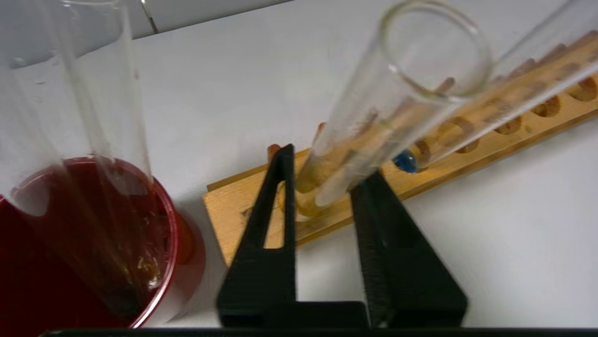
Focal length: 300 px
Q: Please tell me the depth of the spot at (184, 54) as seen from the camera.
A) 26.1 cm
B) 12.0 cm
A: A
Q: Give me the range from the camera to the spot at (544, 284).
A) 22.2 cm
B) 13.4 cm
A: A
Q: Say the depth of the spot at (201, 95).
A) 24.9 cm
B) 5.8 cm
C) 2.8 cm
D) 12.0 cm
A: A
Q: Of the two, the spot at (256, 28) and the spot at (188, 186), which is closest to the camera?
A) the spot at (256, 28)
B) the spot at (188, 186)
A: B
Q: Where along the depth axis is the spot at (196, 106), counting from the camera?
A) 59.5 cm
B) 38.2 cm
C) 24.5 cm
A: C
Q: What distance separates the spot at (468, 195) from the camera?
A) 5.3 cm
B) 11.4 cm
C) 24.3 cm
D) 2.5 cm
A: C
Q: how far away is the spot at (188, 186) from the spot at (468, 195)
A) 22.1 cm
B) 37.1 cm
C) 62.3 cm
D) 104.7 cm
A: A
